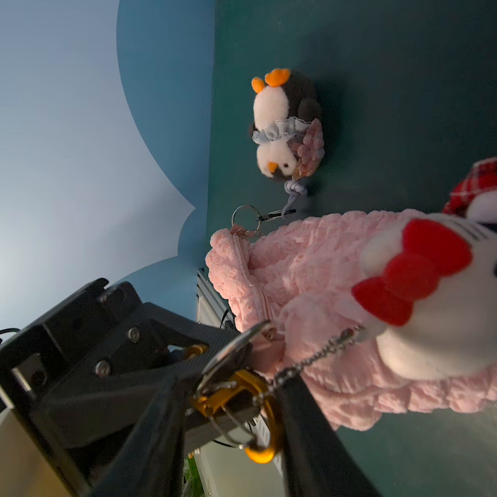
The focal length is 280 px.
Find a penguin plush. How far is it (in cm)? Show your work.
Position in the image: (285, 131)
Opposite edges: (250, 126), (319, 123)
Size in pixels = √((319 - 250)² + (126 - 123)²) = 69 px
Real size ≈ 7.3 cm
Depth = focal length · real size / size in pixels = 280 · 7.3 / 69 = 29.6 cm
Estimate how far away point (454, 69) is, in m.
0.193
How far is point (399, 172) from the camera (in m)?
0.233
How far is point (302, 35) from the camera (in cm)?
33.1
